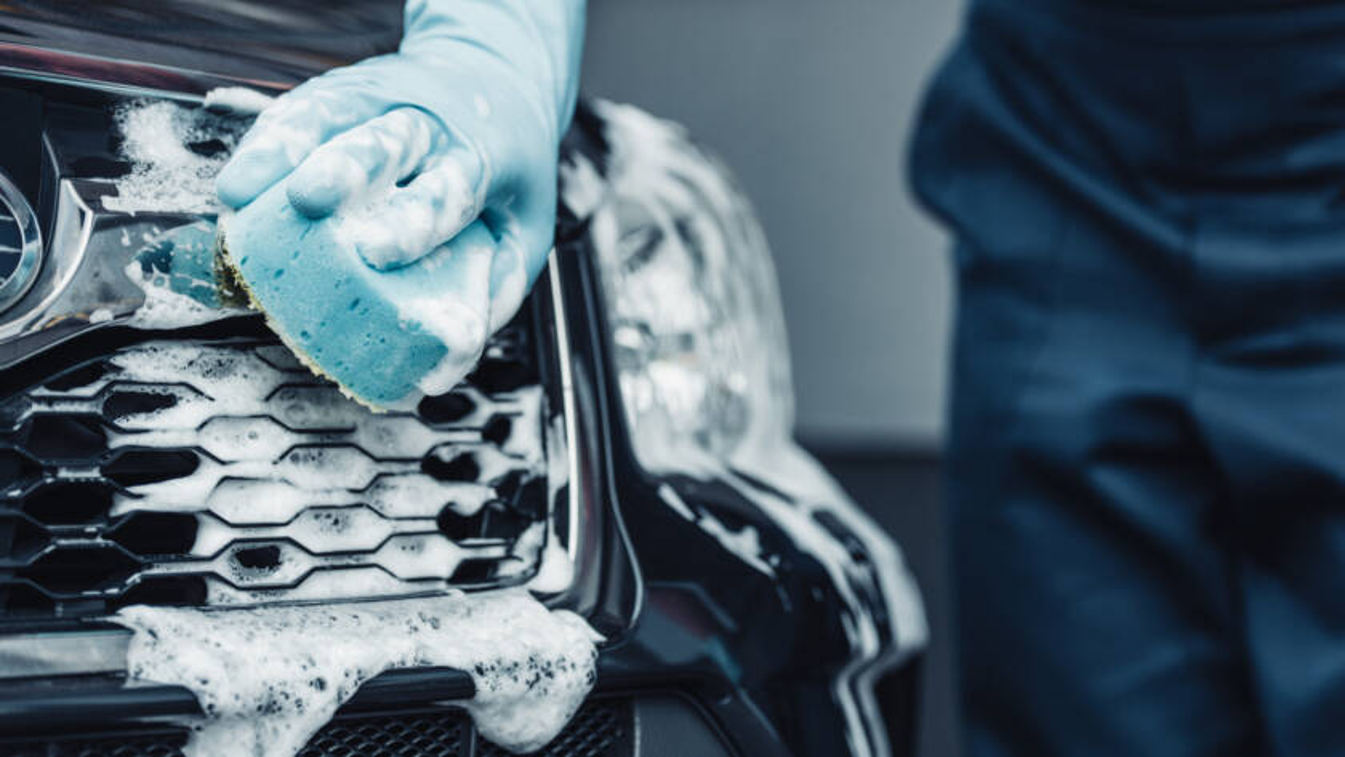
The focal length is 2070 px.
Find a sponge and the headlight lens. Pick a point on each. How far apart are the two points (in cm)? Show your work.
Sponge: pixel (364, 301), depth ≈ 97.1 cm
Headlight lens: pixel (684, 295), depth ≈ 132.4 cm
Difference across the image ≈ 15.3 cm
Depth difference = 132.4 − 97.1 = 35.3 cm
Distance = √(difference across the image² + depth difference²) = √(15.3² + 35.3²) = 38.5 cm
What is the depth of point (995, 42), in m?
1.43
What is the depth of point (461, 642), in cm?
102.1
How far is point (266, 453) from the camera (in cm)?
102.6
